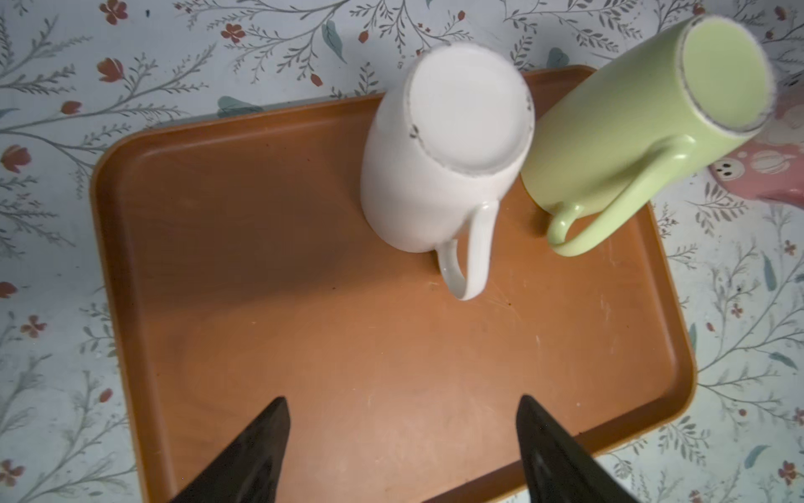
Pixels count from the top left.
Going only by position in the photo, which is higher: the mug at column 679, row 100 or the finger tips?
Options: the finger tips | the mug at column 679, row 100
the mug at column 679, row 100
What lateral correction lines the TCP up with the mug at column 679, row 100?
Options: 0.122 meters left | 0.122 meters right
0.122 meters right
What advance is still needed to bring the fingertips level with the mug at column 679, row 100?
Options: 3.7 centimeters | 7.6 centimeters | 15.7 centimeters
7.6 centimeters
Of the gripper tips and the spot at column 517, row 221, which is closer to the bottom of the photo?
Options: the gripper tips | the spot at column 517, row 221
the gripper tips
